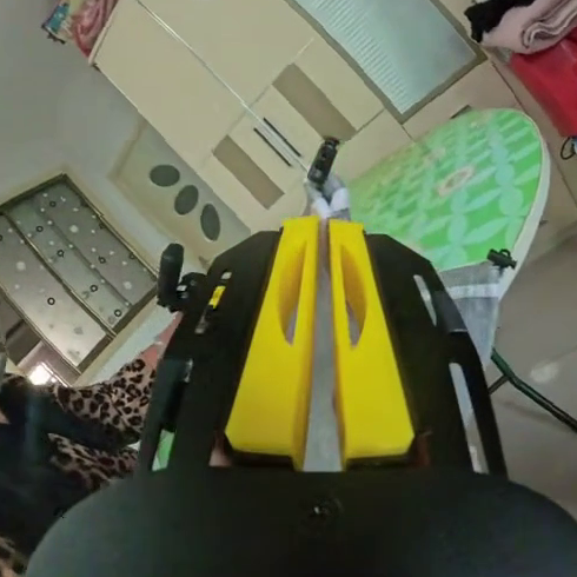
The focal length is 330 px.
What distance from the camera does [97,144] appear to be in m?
2.530

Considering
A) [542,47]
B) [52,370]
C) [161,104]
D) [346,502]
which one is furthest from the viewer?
[52,370]

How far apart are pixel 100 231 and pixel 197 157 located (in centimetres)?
165.1

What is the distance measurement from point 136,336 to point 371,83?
2.392m

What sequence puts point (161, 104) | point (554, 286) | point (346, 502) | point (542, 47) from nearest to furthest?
point (346, 502) < point (542, 47) < point (554, 286) < point (161, 104)

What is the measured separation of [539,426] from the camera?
0.786 meters

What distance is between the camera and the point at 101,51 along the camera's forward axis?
1.388 meters

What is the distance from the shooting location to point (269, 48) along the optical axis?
116.3 centimetres

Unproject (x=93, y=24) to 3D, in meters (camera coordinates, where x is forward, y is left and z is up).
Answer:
(1.277, 1.122, 1.395)

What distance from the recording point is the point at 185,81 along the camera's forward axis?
1.359m

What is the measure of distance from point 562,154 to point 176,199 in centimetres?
261.1

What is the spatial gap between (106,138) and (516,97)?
295.5 centimetres

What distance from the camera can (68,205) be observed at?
2565 millimetres

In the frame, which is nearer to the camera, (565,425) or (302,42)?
(565,425)

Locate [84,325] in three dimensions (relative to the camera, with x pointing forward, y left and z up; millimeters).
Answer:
(2279, 1562, -298)

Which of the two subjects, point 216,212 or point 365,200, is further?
point 216,212

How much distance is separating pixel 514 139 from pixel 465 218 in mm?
188

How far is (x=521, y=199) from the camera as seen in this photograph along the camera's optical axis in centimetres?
28.9

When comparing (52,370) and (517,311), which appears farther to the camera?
(52,370)

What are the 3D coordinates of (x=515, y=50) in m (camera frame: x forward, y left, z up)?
(0.632, -0.626, 0.671)

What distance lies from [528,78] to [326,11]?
0.806 m

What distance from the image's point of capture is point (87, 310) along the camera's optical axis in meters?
2.341

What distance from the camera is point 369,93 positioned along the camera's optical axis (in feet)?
3.750
